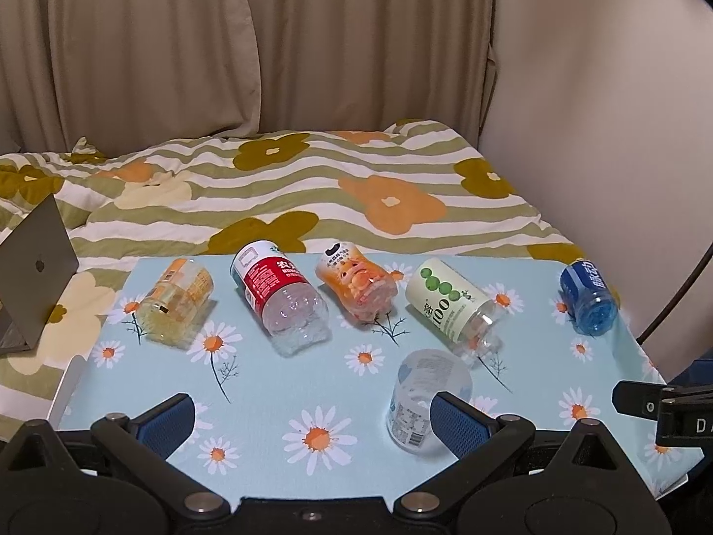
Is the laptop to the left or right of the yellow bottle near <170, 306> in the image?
left
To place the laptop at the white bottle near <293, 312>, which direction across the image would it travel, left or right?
right
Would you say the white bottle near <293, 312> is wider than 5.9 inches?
no
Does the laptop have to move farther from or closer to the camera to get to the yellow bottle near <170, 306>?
closer
